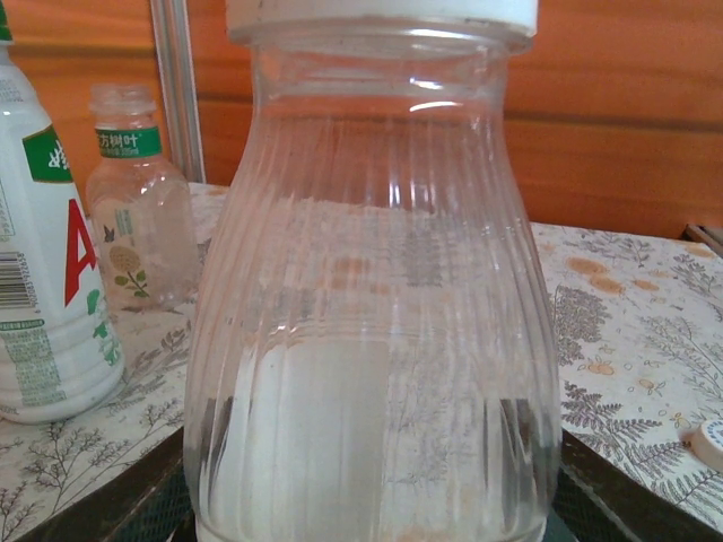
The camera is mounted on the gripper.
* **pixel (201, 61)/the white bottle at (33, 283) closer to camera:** the white bottle at (33, 283)
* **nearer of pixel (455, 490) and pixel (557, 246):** pixel (455, 490)
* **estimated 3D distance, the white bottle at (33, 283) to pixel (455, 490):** 0.215 m
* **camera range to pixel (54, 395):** 0.224 m
